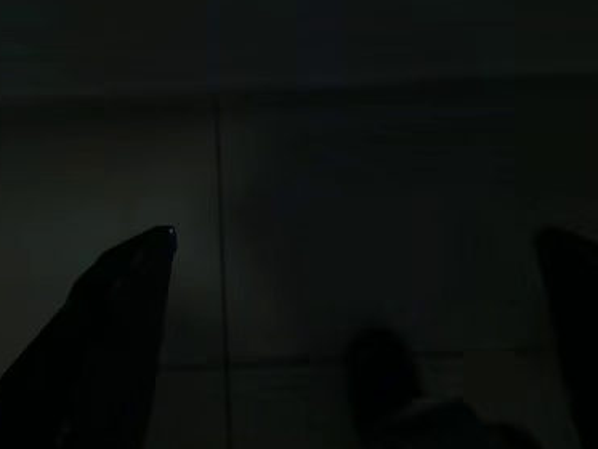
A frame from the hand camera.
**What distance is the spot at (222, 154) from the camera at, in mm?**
~621 mm.

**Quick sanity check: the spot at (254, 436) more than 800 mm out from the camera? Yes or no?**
No.

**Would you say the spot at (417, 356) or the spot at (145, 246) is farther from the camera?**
The spot at (417, 356).

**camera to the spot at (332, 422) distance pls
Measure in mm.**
~616 mm.

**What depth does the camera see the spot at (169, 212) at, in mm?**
~622 mm.

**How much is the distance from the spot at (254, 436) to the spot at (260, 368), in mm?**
~63 mm.

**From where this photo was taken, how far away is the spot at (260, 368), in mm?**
~617 mm.

